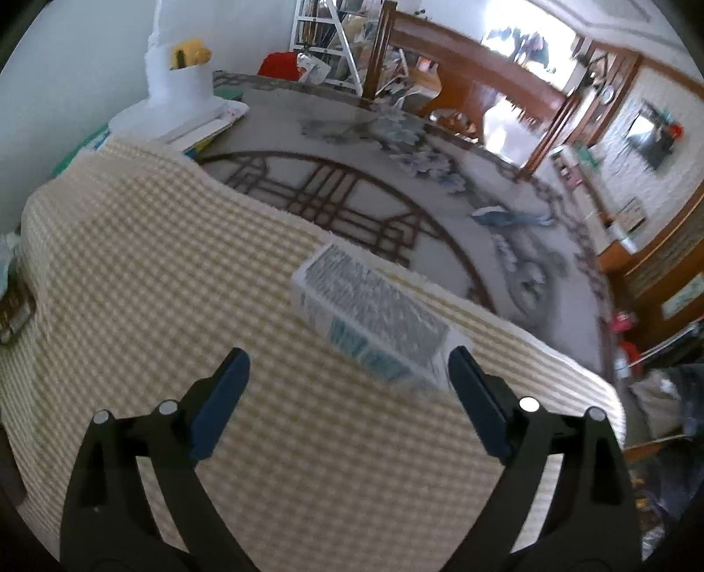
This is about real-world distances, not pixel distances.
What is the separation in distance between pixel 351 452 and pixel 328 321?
8.6 centimetres

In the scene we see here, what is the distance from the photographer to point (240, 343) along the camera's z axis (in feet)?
0.548

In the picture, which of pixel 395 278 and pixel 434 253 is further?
pixel 434 253

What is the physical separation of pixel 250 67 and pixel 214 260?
28.48 inches

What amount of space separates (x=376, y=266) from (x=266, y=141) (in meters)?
0.218

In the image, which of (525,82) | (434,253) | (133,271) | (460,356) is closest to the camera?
(460,356)

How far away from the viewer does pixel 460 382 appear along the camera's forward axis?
9.3 centimetres

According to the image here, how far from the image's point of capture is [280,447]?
138mm

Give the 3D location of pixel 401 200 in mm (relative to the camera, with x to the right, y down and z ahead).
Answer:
(54, -81, 279)

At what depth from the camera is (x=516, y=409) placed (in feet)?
0.211

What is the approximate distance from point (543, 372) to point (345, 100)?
1.620 feet

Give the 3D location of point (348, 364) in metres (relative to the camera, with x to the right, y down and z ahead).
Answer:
(-0.002, 0.059, 0.175)

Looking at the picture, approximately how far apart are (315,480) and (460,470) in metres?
0.102

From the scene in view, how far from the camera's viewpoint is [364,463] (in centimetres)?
14.1

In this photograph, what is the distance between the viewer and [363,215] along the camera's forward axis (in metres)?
0.255

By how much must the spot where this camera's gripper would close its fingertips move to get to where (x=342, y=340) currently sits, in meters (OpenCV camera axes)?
(-0.005, 0.004, 0.029)

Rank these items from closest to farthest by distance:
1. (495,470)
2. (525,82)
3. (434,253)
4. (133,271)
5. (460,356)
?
1. (460,356)
2. (495,470)
3. (133,271)
4. (434,253)
5. (525,82)

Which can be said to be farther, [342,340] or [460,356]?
[342,340]

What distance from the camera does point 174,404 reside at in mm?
65

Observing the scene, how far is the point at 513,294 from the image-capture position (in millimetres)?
242

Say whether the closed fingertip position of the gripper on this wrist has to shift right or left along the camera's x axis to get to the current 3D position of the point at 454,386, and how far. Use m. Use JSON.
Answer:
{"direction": "right", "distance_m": 0.042}

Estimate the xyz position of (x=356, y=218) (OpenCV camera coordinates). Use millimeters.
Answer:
(5, -55, 252)

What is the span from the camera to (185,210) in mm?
208

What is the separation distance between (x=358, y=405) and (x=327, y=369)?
3.1cm

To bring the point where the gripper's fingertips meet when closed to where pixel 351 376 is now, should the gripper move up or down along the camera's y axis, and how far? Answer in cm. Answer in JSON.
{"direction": "down", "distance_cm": 3.2}

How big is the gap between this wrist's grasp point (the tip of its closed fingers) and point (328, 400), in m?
0.055

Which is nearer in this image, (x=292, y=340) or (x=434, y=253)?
(x=292, y=340)
